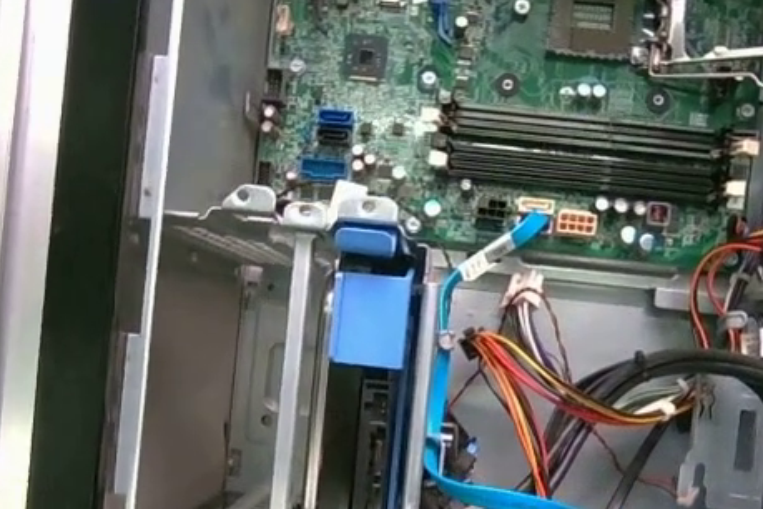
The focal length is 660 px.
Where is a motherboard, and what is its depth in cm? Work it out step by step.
Pixel: (469, 80)
Endpoints: (261, 105), (758, 105)
Size in pixels = 758 - 261 = 497 px
True size ≈ 24.8 cm
Distance from the camera = focal length × true size / size in pixels = 660 × 24.8 / 497 = 32.9 cm
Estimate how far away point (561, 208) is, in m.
0.33
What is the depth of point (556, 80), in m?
0.33
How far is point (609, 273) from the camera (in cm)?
33.9
